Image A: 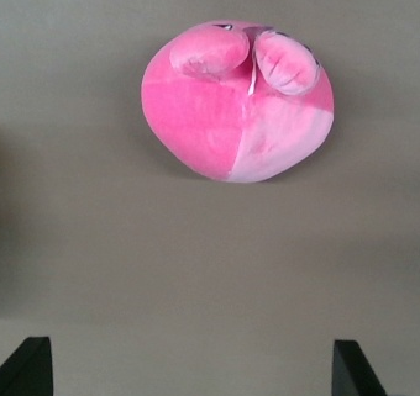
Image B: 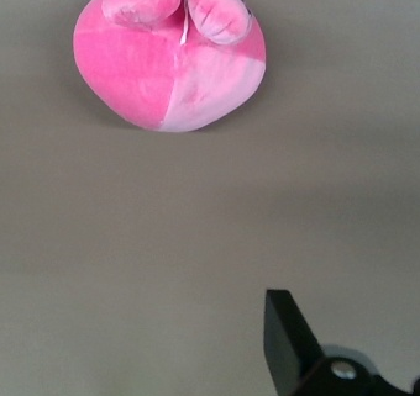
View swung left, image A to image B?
No

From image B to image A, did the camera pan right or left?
Left

